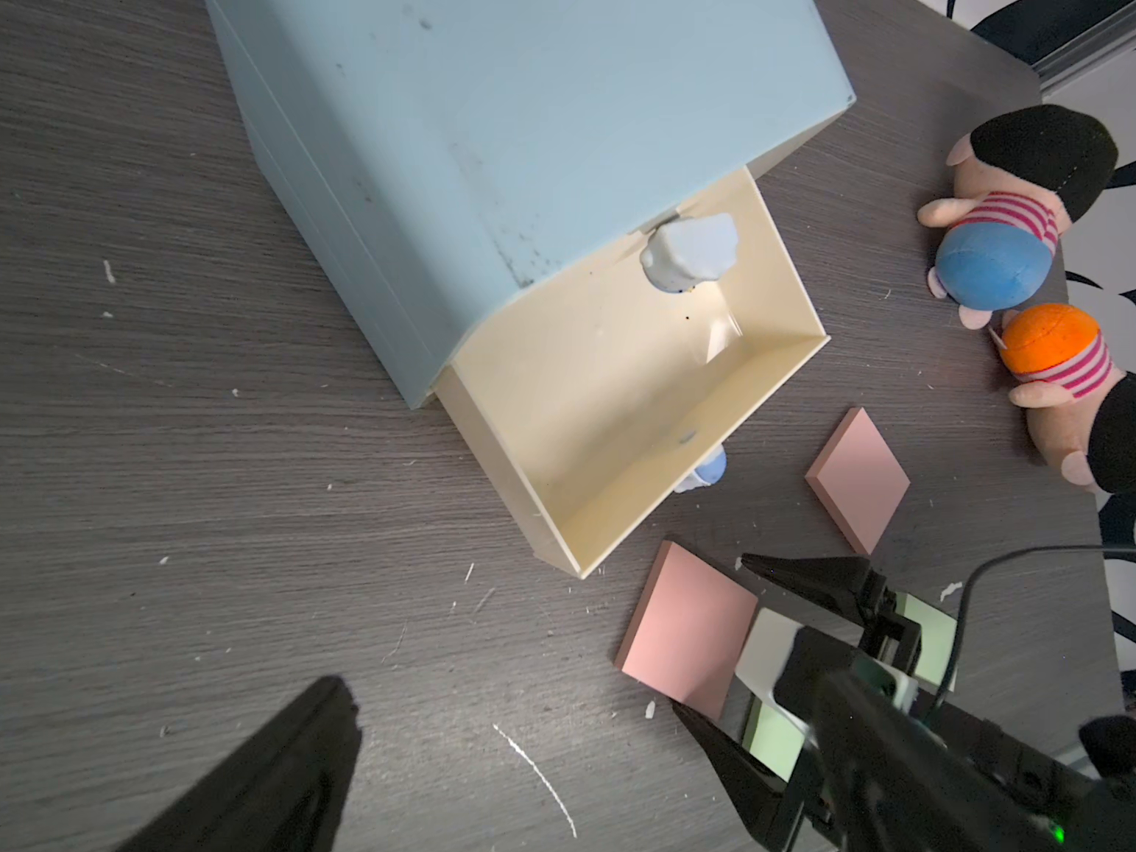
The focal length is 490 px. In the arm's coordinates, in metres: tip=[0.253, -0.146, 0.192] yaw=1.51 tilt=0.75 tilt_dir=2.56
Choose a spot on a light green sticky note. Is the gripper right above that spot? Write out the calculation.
Light green sticky note: pixel (773, 738)
Going straight down, the gripper lands at: (433, 585)
Error right in the image ≈ 0.225 m
Error up in the image ≈ -0.106 m
Image right, in the arm's axes = (cos(yaw), sin(yaw)) = (cos(1.51), sin(1.51)) = (0.061, 0.998)
Image up, in the arm's axes = (-sin(yaw), cos(yaw)) = (-0.998, 0.061)
Move = error right × image right + error up × image up = 0.225 × (0.061, 0.998) + (-0.106) × (-0.998, 0.061) = (0.120, 0.218) m
Goal = tip + move = (0.253, -0.146) + (0.120, 0.218) = (0.373, 0.072) m
Distance to move = √(0.120² + 0.218²) = 0.249 m
Lined up (within 0.02 m)? 0.249 ≥ 0.02, so no
